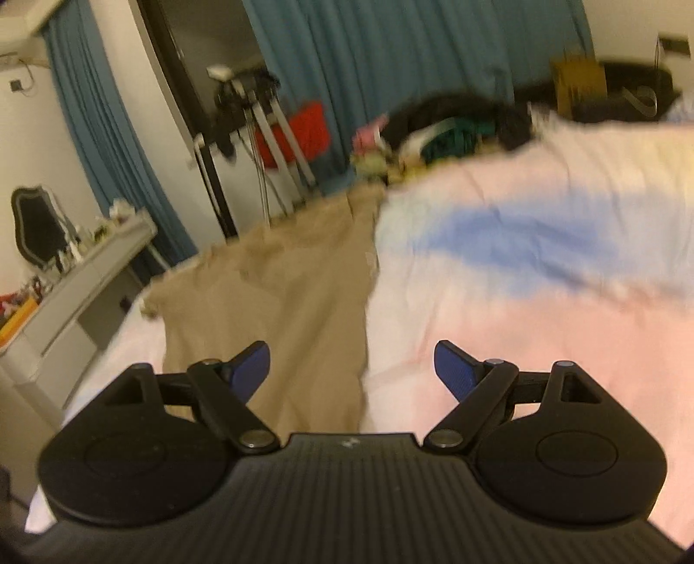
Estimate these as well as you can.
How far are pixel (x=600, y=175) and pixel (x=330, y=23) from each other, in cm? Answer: approx. 131.5 centimetres
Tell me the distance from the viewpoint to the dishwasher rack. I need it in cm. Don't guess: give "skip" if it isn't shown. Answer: skip
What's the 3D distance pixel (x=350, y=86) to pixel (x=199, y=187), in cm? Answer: approx. 96.7 centimetres
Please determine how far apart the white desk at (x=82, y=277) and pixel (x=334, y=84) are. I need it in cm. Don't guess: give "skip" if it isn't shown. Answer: approx. 143.8 centimetres
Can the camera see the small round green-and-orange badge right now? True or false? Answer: false
